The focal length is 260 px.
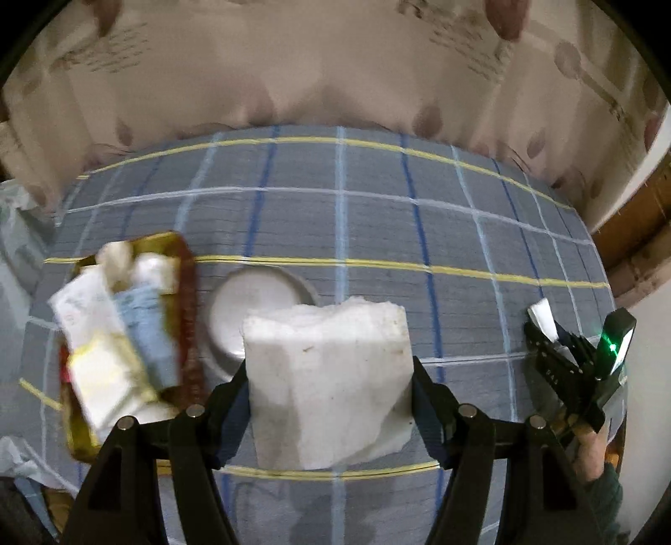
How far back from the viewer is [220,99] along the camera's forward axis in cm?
30.4

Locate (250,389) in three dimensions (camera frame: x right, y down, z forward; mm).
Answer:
(-33, 41, 95)

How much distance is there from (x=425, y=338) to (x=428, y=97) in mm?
372

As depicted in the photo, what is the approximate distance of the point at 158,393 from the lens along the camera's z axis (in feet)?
0.565

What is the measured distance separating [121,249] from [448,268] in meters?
0.378

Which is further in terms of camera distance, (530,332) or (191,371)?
(530,332)

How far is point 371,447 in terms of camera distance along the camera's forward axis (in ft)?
0.300

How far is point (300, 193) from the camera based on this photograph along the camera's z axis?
319 mm

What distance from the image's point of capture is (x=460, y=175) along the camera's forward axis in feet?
1.212

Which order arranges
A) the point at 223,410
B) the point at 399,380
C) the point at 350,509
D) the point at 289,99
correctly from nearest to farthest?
the point at 223,410, the point at 399,380, the point at 350,509, the point at 289,99

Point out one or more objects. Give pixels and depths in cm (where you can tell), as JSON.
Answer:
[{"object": "white folded cloth", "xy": [327, 386], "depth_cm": 9.7}, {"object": "round metal bowl", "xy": [256, 310]}, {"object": "checked tabletop", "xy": [378, 218], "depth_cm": 31.4}]

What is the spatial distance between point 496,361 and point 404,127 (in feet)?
1.295

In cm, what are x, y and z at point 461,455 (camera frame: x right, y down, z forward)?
(3.5, 4.5, 5.3)

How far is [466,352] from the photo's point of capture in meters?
0.252

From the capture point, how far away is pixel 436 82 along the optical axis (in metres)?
0.281

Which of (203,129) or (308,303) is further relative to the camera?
(203,129)

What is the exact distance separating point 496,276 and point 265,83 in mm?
440

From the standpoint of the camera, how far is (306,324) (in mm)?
105
